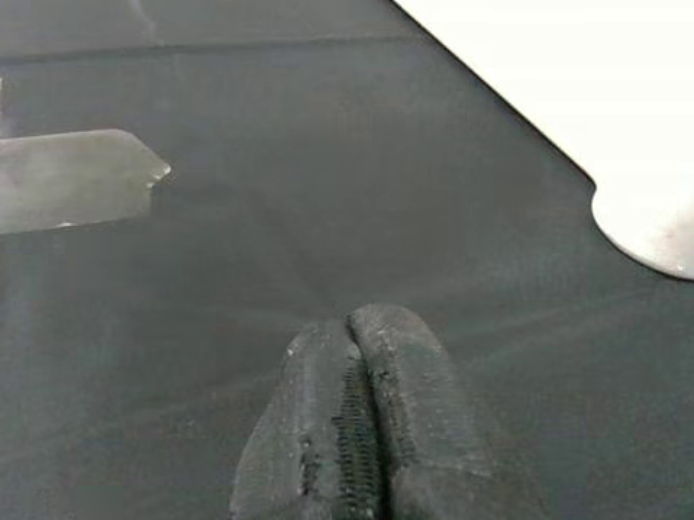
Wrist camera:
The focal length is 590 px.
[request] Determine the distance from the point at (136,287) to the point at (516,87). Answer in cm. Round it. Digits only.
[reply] 23
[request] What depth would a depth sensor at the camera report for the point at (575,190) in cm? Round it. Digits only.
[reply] 30
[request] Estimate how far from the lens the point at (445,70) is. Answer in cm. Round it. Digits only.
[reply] 38
